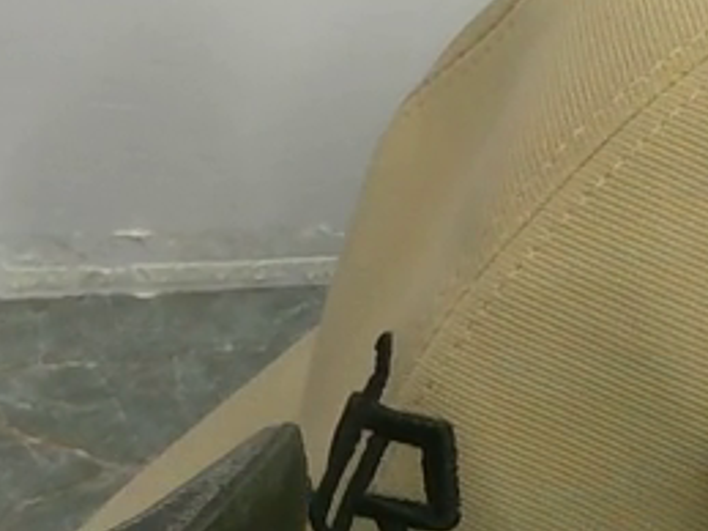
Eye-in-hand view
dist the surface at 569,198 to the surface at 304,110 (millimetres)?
Looks like 312 millimetres.
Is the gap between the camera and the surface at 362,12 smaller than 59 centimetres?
Yes
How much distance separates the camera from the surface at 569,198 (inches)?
Its depth is about 5.8 inches.
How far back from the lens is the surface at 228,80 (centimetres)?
That's 43.1 centimetres.
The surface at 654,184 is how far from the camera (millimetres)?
About 144 millimetres from the camera.
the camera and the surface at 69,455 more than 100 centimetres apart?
No
